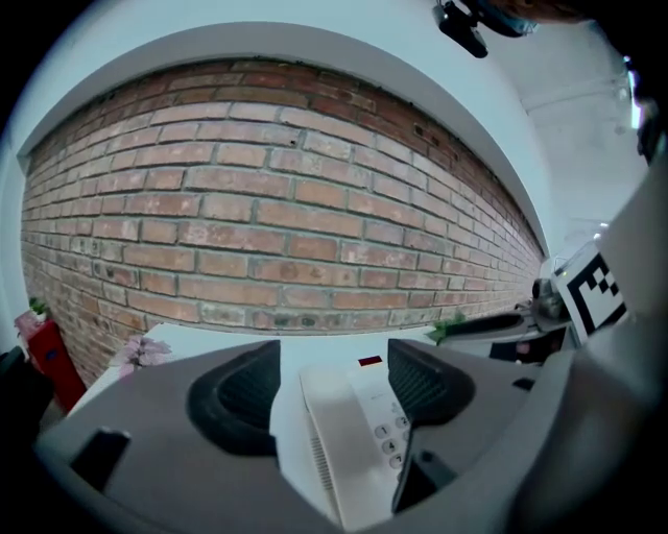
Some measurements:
**Question:** Let me know the depth of the spot at pixel (455,288). Report lengths in cm. No need to be exact. Format: JSON
**Answer:** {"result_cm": 50}

**Question:** Between the spot at pixel (314,137) and the spot at pixel (429,156), which is nearer the lens? Format: JSON
**Answer:** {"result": "spot at pixel (314,137)"}

**Question:** is the spot at pixel (246,247) closer than 17 cm to the camera
Format: JSON
**Answer:** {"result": false}

